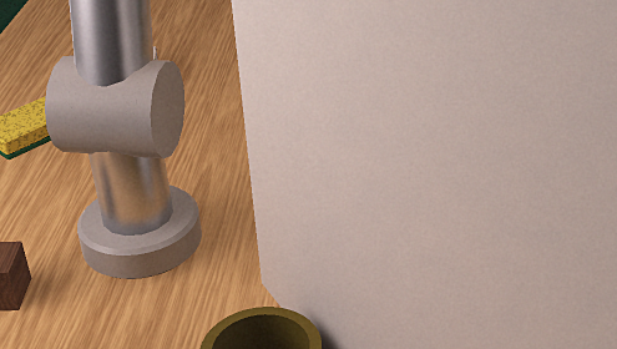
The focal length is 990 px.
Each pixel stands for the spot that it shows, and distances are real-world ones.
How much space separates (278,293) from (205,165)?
9.74 inches

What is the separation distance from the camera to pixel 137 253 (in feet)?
2.975

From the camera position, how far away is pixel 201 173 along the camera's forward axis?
1.064 metres

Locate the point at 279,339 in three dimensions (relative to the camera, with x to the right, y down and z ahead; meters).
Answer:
(-0.023, 0.135, 0.817)

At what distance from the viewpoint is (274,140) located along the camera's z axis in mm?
764

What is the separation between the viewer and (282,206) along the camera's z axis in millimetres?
796

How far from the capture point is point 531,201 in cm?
47.3

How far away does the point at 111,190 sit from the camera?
89.8 centimetres

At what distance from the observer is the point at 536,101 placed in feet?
1.456

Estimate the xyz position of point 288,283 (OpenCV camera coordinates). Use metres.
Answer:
(-0.017, 0.092, 0.843)

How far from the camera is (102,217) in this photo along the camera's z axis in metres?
0.931

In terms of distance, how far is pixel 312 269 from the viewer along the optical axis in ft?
2.559

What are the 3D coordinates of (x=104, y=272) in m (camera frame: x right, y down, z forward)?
(-0.187, 0.089, 0.927)
